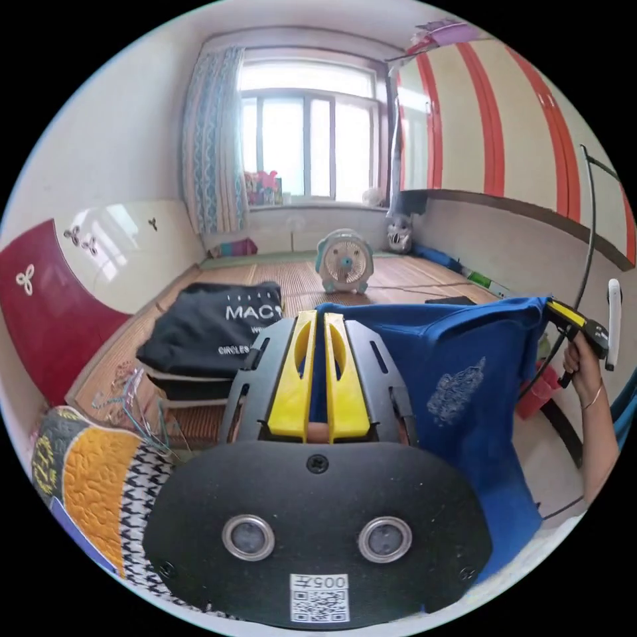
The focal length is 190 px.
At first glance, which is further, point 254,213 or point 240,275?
point 254,213

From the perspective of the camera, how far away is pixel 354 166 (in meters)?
2.156

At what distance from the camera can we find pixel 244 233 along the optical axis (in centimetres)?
202.3

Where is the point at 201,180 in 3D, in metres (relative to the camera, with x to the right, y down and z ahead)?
(-1.366, -1.614, 1.506)

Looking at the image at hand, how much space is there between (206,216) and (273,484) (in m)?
2.492

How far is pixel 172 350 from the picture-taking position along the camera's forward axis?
34.8 centimetres

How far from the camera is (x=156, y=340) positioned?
1.133ft

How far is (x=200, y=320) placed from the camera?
45.7 cm

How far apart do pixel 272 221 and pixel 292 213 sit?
0.850ft

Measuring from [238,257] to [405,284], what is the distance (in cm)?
185.5

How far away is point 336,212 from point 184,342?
2.319 m

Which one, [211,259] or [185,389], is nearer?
[185,389]

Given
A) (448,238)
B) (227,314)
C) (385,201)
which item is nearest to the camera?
(227,314)

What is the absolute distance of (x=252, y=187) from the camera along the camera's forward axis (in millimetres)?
1861

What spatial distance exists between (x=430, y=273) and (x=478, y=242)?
78.3cm

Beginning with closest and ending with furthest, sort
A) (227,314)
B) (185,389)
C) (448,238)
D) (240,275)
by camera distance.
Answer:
(185,389) < (227,314) < (240,275) < (448,238)

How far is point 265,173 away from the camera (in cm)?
183.3

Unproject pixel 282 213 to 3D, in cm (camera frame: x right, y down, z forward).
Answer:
(-46.3, -130.1, 201.1)

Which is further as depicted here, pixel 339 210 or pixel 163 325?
pixel 339 210

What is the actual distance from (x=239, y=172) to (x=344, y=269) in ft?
5.717

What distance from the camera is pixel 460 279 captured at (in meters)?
1.517

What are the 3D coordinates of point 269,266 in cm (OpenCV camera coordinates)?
(-50.8, -55.5, 177.3)

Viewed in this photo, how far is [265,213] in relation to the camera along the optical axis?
1.961 m
